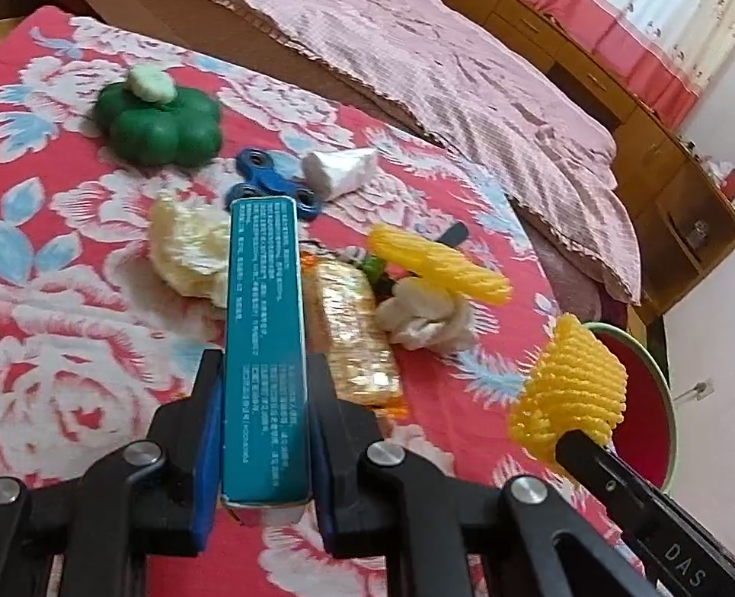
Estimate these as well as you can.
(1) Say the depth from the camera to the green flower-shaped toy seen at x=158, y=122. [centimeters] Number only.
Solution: 25.8
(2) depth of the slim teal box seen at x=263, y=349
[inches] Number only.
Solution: 4.0
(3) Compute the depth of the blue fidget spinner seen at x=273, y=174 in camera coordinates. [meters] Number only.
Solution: 0.317
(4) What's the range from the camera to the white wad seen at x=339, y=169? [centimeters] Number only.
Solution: 33.8
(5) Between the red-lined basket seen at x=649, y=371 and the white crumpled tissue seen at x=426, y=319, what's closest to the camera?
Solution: white crumpled tissue
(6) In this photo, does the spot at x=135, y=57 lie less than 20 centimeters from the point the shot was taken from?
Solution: No
